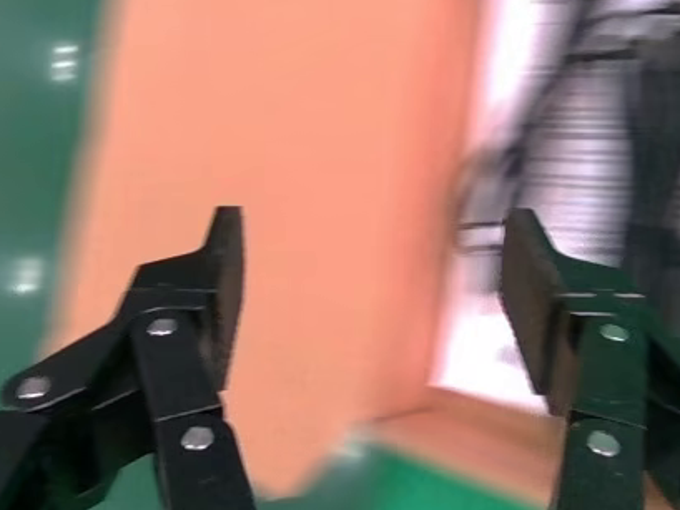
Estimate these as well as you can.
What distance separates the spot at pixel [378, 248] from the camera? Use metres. 0.350 metres
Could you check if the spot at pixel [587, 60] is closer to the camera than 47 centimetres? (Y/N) Y
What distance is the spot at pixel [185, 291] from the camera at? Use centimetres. 13.1 centimetres
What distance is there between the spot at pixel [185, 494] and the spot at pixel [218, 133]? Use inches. 13.6 inches
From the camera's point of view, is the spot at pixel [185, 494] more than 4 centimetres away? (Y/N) Y
